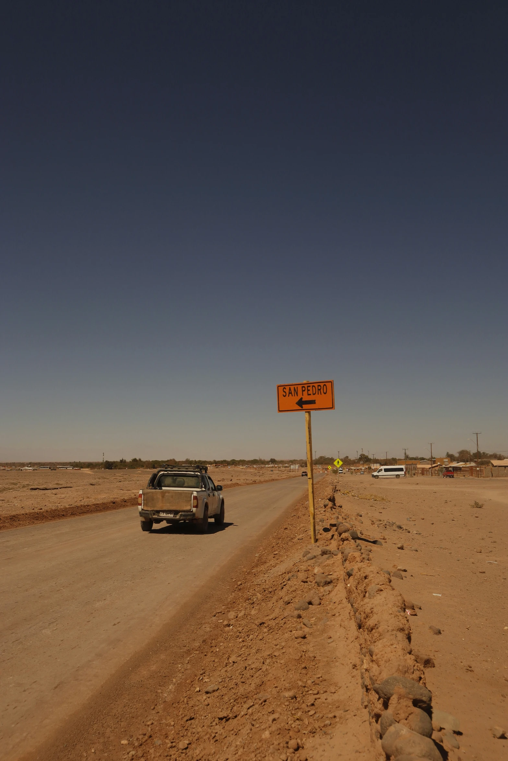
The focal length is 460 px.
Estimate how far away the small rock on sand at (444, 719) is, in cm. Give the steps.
Opposite edges: (432, 720), (459, 720)
Actual span ≈ 17.8 cm
Apparent span = 459 - 432 = 27 px
Depth = focal length × actual span / apparent span = 460 × 17.8 / 27 = 303.3 cm
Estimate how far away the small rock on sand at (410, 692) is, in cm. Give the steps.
Opposite edges: (372, 685), (431, 699)
Actual span ≈ 40.3 cm
Apparent span = √((431 - 372)² + (699 - 685)²) = 61 px
Depth = focal length × actual span / apparent span = 460 × 40.3 / 61 = 303.9 cm
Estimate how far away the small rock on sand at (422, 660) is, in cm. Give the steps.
Opposite edges: (413, 655), (434, 663)
Actual span ≈ 20.0 cm
Apparent span = √((434 - 413)² + (663 - 655)²) = 22 px
Depth = focal length × actual span / apparent span = 460 × 20.0 / 22 = 418.2 cm
